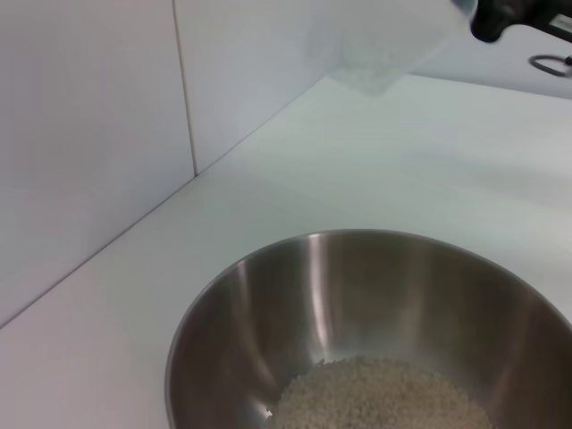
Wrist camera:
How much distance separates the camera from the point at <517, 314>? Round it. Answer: 33 centimetres.
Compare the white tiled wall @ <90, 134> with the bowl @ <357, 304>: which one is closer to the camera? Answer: The bowl.
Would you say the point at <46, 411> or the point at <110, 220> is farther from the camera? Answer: The point at <110, 220>.
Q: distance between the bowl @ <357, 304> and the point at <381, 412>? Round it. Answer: 7 centimetres.
